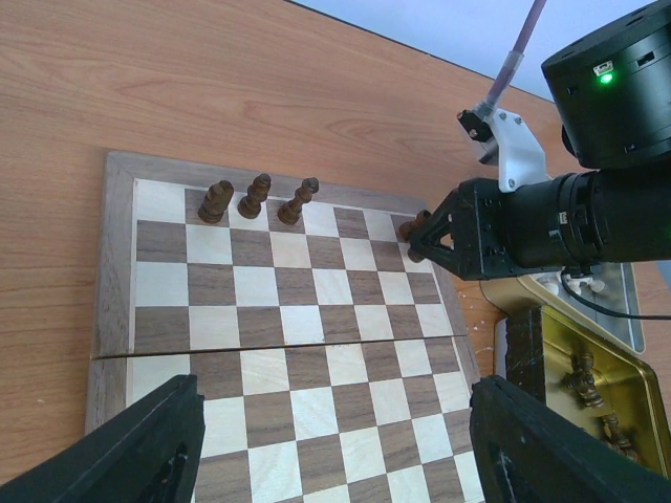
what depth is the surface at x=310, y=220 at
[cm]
33.6 cm from the camera.
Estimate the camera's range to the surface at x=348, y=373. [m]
Somewhere near 0.289 m.
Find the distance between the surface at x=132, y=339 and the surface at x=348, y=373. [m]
Just about 0.142 m.
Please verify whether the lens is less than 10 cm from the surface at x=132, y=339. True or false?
false
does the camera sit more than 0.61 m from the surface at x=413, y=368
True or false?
false
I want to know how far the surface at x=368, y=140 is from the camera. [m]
Its depth is about 0.459 m.
